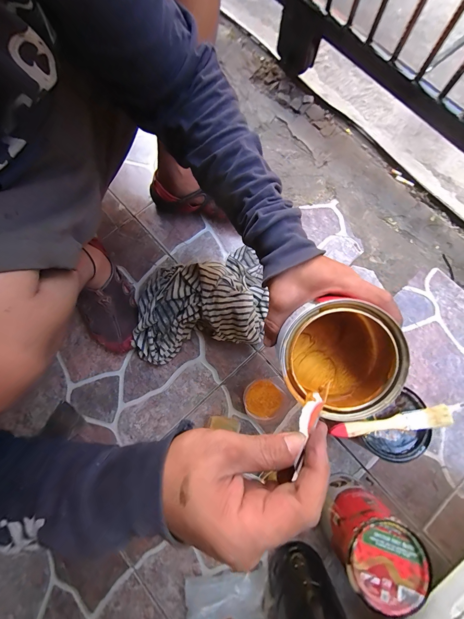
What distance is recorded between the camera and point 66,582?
43.4 centimetres

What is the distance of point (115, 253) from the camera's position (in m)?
0.57

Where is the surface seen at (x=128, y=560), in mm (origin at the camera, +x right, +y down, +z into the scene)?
(-175, 425, 438)

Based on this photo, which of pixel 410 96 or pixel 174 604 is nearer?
pixel 174 604

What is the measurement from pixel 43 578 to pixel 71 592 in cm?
5.9

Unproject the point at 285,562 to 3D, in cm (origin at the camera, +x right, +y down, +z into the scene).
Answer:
(8.5, 39.7, 40.6)

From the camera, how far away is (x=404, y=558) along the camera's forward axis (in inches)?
12.64

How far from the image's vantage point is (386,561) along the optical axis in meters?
0.32

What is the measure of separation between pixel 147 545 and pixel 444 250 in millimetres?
849

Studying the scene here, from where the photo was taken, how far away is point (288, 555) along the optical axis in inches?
16.24

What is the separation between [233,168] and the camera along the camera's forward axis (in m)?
0.27

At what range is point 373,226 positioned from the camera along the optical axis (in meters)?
0.58

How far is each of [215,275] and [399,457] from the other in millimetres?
371

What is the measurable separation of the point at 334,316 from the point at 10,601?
28.03 inches

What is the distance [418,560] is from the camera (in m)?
0.32

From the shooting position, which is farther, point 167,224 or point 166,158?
point 167,224

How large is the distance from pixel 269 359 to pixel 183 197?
1.187 feet

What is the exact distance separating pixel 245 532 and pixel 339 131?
832 mm

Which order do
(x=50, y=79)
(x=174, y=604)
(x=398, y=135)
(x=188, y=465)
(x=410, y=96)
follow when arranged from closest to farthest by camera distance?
(x=188, y=465), (x=50, y=79), (x=174, y=604), (x=410, y=96), (x=398, y=135)

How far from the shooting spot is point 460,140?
1.676 feet

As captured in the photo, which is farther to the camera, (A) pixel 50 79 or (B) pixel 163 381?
(B) pixel 163 381

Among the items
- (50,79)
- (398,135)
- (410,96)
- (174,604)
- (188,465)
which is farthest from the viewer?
(398,135)

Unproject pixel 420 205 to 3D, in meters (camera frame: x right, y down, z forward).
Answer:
(0.450, -0.248, 0.618)
